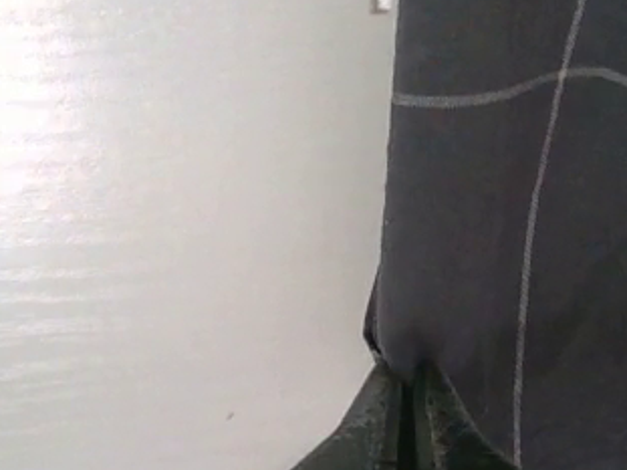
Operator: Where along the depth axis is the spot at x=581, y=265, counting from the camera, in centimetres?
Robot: 13.9 cm.
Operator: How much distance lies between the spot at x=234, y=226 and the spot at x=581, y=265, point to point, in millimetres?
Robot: 63 mm.
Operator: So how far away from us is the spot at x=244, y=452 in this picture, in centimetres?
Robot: 15.8 cm.
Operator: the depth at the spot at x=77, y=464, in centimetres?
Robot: 15.9 cm.
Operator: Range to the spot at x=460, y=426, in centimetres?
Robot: 10.6 cm.
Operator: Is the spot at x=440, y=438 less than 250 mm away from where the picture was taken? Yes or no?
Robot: Yes.
